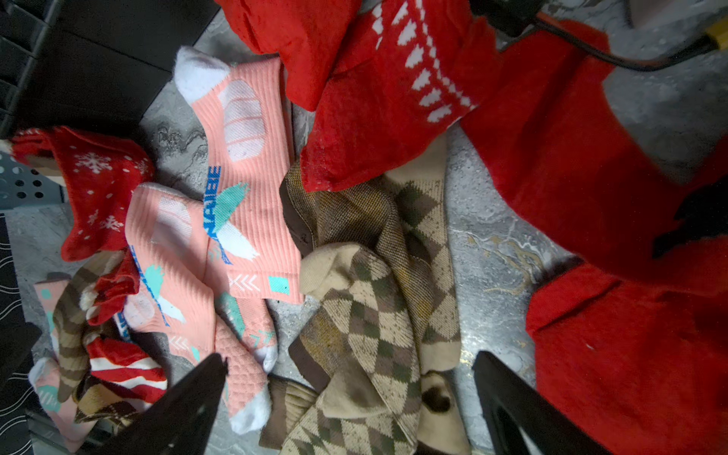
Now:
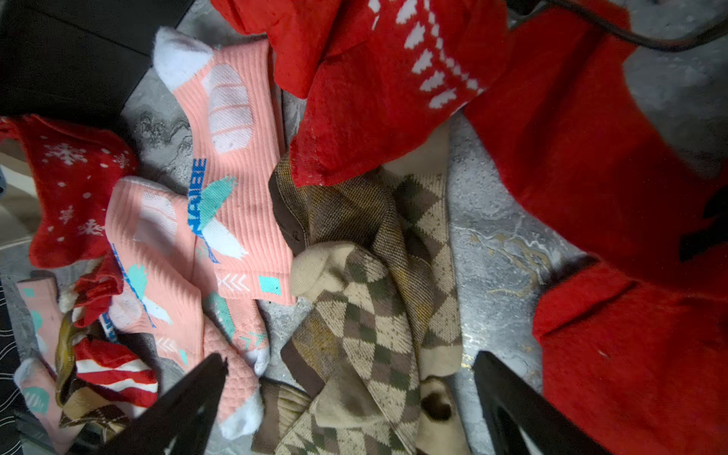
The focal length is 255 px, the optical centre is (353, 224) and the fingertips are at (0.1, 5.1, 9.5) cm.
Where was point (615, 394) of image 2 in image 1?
[602, 384]
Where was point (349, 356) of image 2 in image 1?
[354, 351]
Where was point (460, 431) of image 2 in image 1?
[459, 423]
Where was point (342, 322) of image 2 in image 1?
[347, 319]
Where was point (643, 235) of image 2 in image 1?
[621, 236]
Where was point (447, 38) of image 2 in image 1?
[443, 59]
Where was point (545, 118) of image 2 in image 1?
[534, 129]
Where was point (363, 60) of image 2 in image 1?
[368, 77]
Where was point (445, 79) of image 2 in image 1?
[441, 96]
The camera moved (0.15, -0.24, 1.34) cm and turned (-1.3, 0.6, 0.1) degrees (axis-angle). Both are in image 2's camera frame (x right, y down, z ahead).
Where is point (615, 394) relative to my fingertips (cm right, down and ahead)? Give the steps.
Same point in image 1: (602, 384)
Lens distortion: small
With the camera's turn undone = (602, 384) rotated by (1.3, -0.6, -0.1) degrees = (594, 374)
Disparity in x = 594 - 615 = -21 px
Pixels from centre = 594 - 353 = 241 px
Depth = (focal length × move right - pixels from centre × move ahead) / disparity = (255 × 0.15 - 241 × 1.34) / (-21) = (38.25 - 322.94) / (-21) = -284.69 / (-21) = 13.6 cm
Right of the camera ≈ 14.0 cm
Down from the camera ≈ 8.5 cm
From the fingertips = (right, down, depth) - fingertips = (14.0, 8.5, 13.6) - (0.1, 5.1, 9.5) = (13.9, 3.4, 4.1) cm
Between the fingers? no
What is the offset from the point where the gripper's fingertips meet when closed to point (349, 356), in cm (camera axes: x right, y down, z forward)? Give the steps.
Same point in image 1: (354, 351)
Lens distortion: small
With the camera's turn undone = (354, 351) rotated by (1.3, -0.6, -0.1) degrees = (352, 344)
Disparity in y = 344 - 356 = -12 px
Pixels from centre = 344 - 224 = 120 px
Depth = (focal length × move down - pixels from centre × move ahead) / disparity = (255 × (-0.24) - 120 × 1.34) / (-12) = (-61.2 - 160.8) / (-12) = -222 / (-12) = 18.5 cm
Right of the camera ≈ -0.3 cm
Down from the camera ≈ 8.9 cm
From the fingertips = (right, down, depth) - fingertips = (-0.3, 8.9, 18.5) - (0.1, 5.1, 9.5) = (-0.4, 3.8, 9.0) cm
Between the fingers? no
